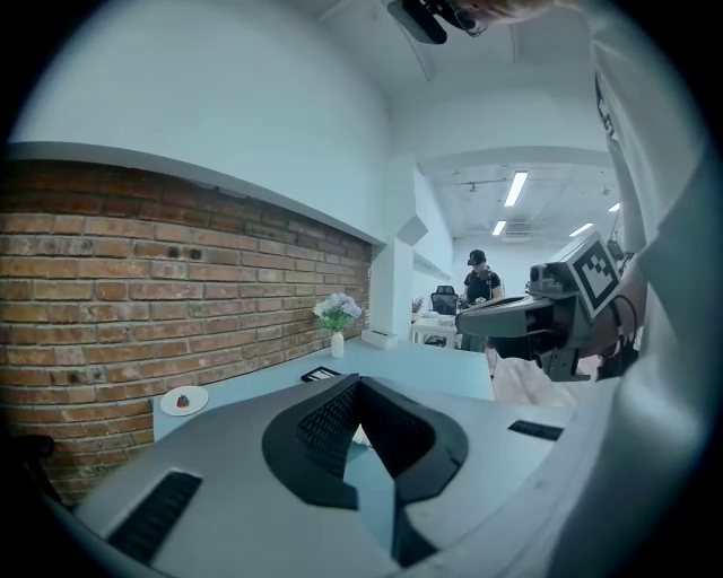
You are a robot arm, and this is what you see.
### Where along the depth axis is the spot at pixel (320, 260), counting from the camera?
861 millimeters.

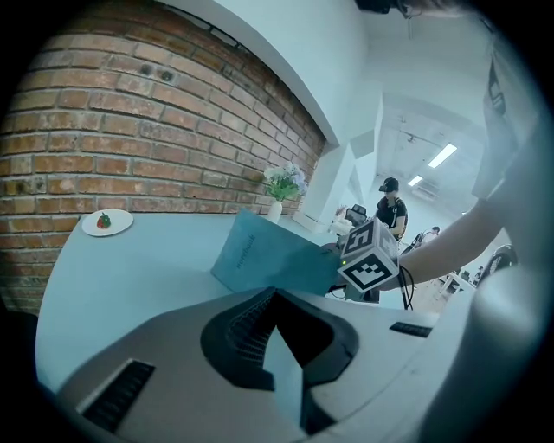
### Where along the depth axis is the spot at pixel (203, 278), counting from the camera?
231 millimeters.

